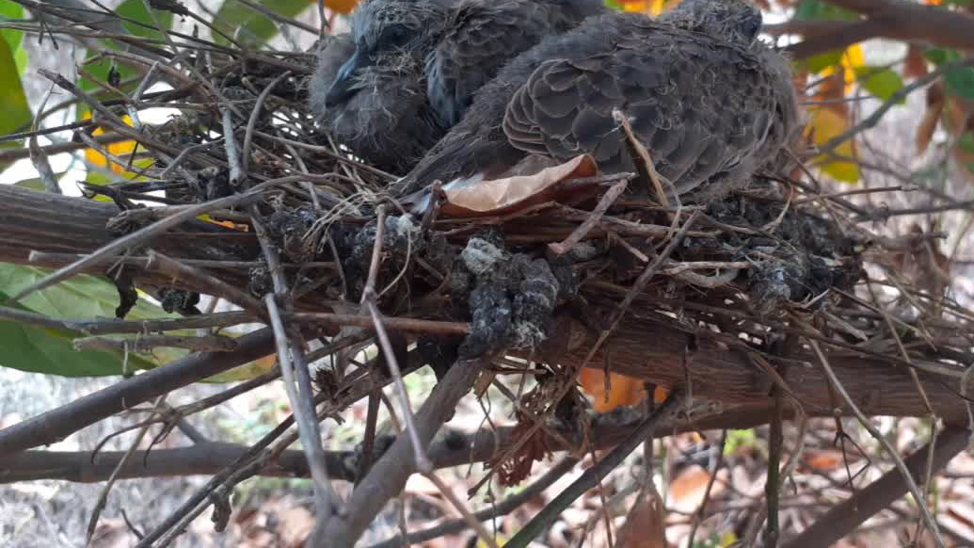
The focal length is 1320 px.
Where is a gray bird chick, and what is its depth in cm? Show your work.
Location: (644, 81)
Endpoints: (398, 186), (788, 74)
Size in the image = sqrt((788 - 398)**2 + (186 - 74)**2) = 406 px
Real size ~ 12.9 cm
Distance from the camera = focal length * real size / size in the image = 1320 * 12.9 / 406 = 41.9 cm
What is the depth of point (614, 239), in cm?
35.1
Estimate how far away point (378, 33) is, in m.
0.491
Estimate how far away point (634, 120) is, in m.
0.400
